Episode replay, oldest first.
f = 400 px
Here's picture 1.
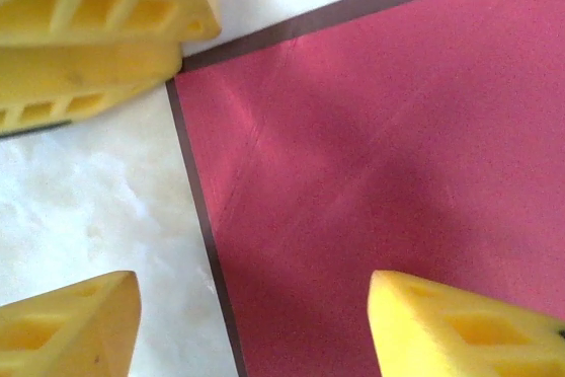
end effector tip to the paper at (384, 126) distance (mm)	54
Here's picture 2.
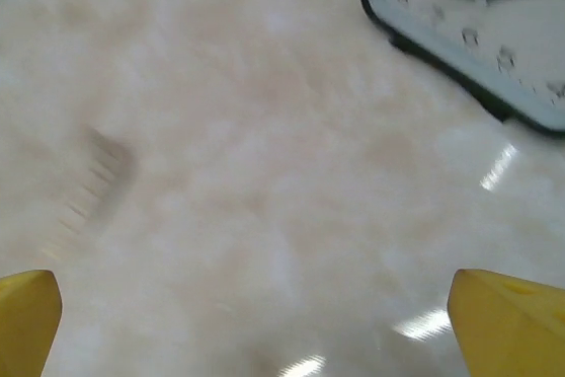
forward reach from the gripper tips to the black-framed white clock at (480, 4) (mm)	140
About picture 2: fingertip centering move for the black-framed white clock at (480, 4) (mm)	115 right, 47 up
